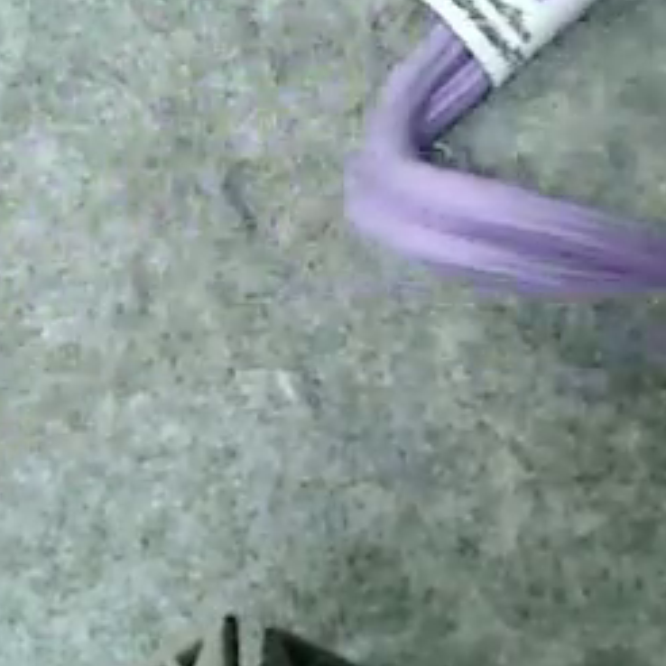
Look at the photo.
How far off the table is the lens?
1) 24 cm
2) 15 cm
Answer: 2
